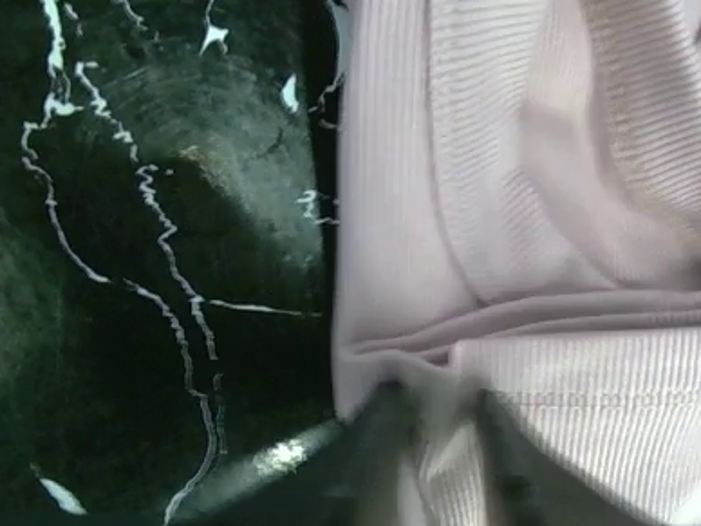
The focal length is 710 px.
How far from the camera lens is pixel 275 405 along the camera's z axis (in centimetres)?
14.6

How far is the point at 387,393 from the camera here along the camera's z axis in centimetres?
14.8

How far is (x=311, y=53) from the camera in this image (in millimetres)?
134

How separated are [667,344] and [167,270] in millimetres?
103

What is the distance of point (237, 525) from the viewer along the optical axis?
0.077 metres

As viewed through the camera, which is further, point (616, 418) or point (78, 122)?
point (616, 418)

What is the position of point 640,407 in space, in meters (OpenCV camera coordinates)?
(0.064, 0.032, 0.147)

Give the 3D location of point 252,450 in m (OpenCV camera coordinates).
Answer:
(-0.020, 0.039, 0.146)

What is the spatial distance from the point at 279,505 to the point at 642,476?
0.332 feet

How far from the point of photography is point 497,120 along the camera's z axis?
14.9 centimetres

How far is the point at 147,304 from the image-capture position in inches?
5.24

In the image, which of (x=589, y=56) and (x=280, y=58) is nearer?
(x=280, y=58)

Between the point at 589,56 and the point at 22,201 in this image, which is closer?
the point at 22,201

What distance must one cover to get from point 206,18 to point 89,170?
0.032m

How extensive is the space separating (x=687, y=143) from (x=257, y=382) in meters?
0.108

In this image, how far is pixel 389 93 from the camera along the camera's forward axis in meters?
0.135

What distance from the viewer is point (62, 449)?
13.3 cm
